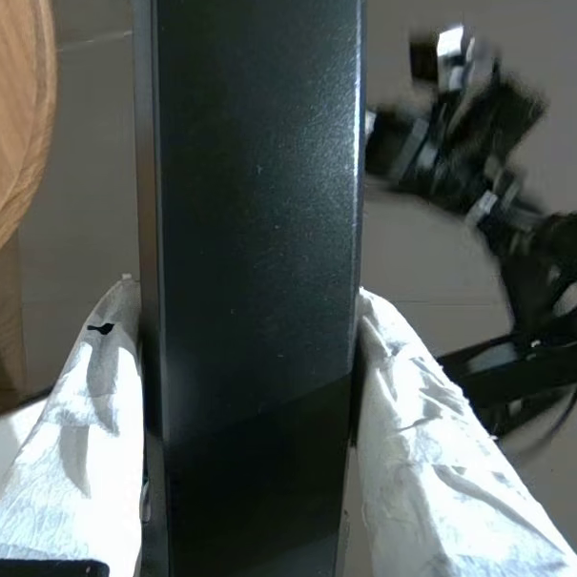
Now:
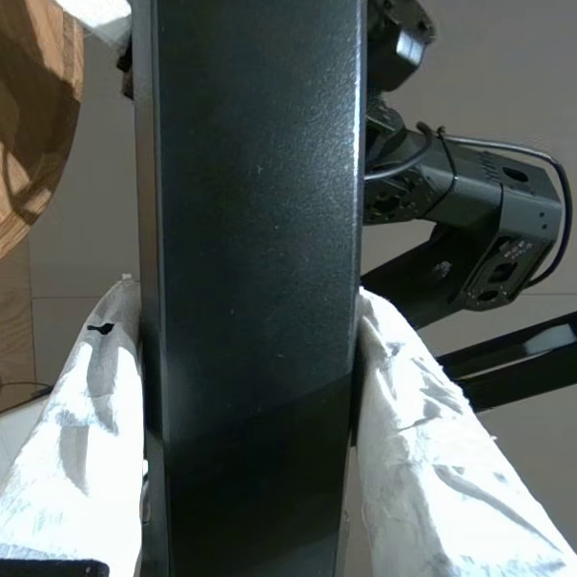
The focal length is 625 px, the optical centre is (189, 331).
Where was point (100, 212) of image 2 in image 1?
[87, 220]
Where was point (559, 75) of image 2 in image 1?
[533, 87]
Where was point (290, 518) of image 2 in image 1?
moved
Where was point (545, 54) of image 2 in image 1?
[519, 66]
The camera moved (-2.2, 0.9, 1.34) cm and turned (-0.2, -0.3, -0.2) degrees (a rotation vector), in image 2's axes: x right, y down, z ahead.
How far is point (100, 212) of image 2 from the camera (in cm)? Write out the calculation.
Same point in image 1: (87, 220)
Lens distortion: small
Corrected for the turn = (87, 220) rotated by (0.2, 0.3, 0.2) degrees = (91, 217)
Disparity in x = 91 − 100 = -9 px, too small to triangulate
Depth by eye ≈ 123.8 cm
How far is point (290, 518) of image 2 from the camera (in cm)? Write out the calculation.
Same point in image 1: it moved, so can't triangulate
Depth by eye ≈ 13.5 cm
